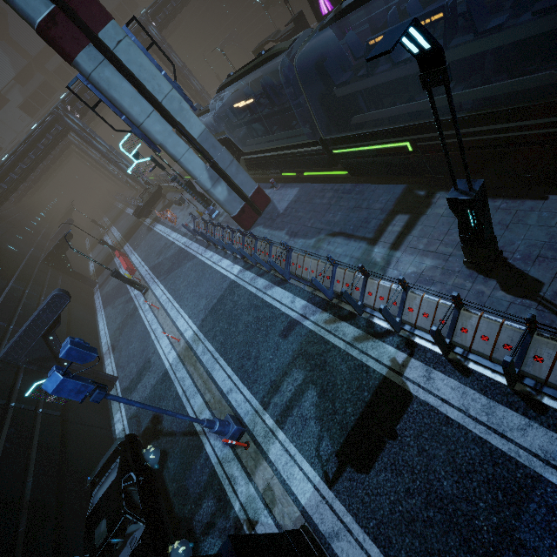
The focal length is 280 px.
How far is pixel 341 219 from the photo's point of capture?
10.9m

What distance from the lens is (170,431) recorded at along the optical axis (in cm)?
1036

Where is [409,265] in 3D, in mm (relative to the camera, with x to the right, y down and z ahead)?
(3770, -363, 8016)

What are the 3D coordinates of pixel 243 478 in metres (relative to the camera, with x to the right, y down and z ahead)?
(-0.97, 5.47, 7.63)

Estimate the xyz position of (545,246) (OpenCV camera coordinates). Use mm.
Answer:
(5956, -709, 6219)

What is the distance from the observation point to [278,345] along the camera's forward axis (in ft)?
30.8

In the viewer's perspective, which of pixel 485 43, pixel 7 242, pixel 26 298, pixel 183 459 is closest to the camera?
pixel 485 43

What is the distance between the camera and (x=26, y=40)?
5253 cm

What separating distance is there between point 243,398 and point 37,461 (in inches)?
271

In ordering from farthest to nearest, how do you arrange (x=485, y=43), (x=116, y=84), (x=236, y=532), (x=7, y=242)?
1. (x=7, y=242)
2. (x=116, y=84)
3. (x=236, y=532)
4. (x=485, y=43)

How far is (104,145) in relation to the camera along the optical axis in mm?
33625

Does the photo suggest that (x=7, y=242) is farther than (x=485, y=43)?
Yes

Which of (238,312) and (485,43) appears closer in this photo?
(485,43)

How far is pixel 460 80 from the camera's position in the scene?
28.2ft

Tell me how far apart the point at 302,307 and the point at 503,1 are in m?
15.9

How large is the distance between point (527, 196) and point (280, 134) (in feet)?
30.8

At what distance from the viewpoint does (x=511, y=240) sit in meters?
6.72

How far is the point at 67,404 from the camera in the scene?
12.3m

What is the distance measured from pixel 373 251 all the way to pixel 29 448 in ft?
43.0

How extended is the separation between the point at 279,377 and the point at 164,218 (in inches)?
911

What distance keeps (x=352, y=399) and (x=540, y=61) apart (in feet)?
31.2

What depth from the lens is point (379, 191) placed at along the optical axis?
10.5 metres
